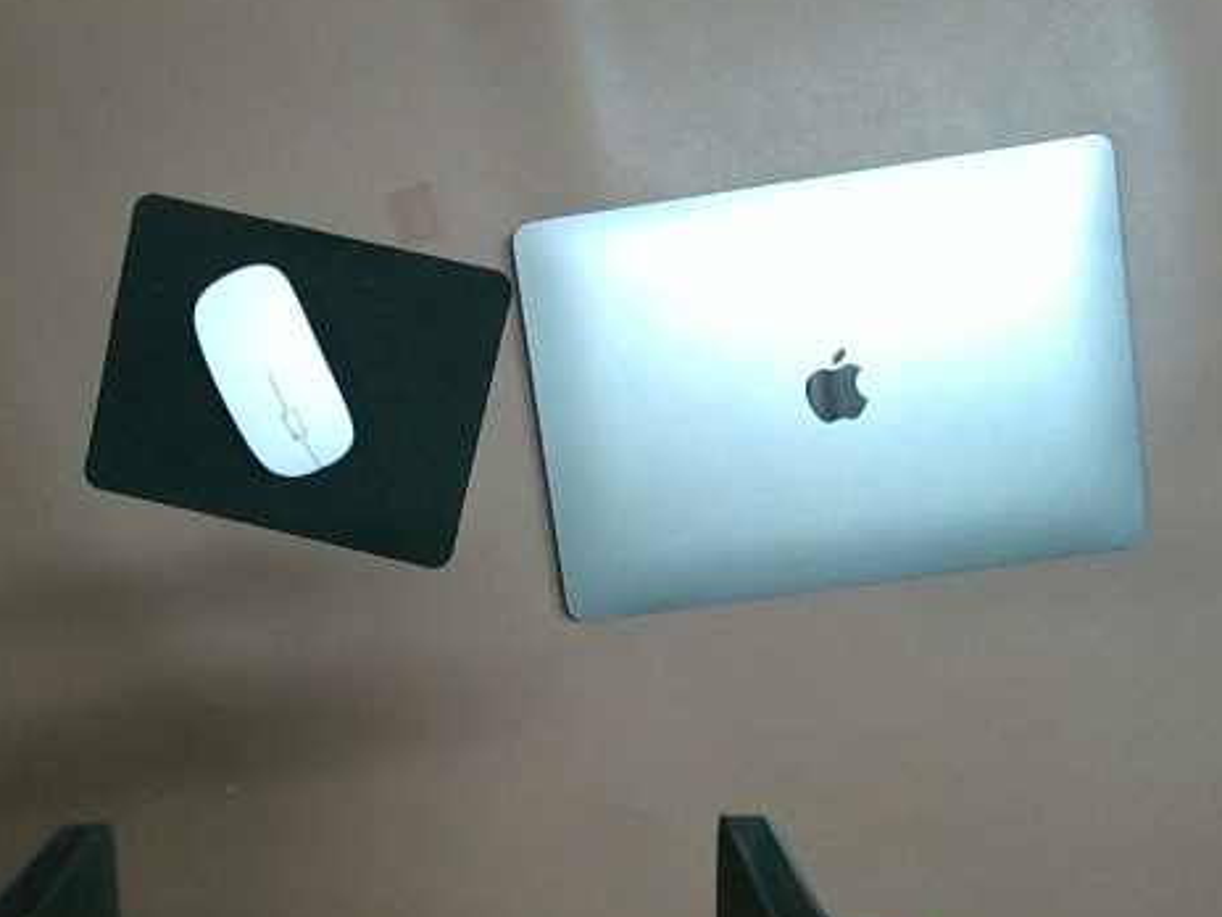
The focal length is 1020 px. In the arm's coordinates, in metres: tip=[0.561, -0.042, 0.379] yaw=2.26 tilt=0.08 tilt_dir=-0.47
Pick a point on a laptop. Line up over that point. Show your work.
Laptop: pixel (857, 378)
Where the gripper would land: (520, 488)
Offset right in the picture ≈ 0.173 m
Offset up in the picture ≈ 0.056 m
Picture right, in the arm's axes = (cos(yaw), sin(yaw)) = (cos(2.26), sin(2.26)) = (-0.636, 0.772)
Picture up, in the arm's axes = (-sin(yaw), cos(yaw)) = (-0.772, -0.636)
Move = offset right × picture right + offset up × picture up = 0.173 × (-0.636, 0.772) + 0.056 × (-0.772, -0.636) = (-0.153, 0.098) m
Goal = tip + move = (0.561, -0.042) + (-0.153, 0.098) = (0.408, 0.056) m
Length of the move = √((-0.153)² + 0.098²) = 0.182 m
Already lined up (within 0.02 m)? 0.182 ≥ 0.02, so no
